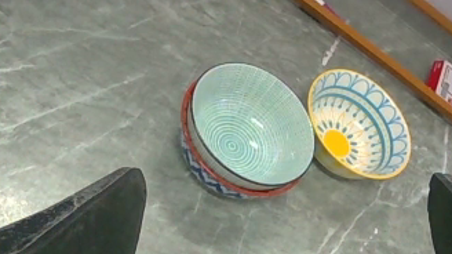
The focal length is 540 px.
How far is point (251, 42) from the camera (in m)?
0.581
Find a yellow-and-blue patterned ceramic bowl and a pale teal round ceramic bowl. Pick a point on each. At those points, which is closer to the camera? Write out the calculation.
Yellow-and-blue patterned ceramic bowl: pixel (360, 126), depth ≈ 57.7 cm
Pale teal round ceramic bowl: pixel (252, 123), depth ≈ 46.2 cm
Comparison: 46.2 < 57.7
Answer: pale teal round ceramic bowl
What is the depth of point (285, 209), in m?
0.494
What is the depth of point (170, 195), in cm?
44.0
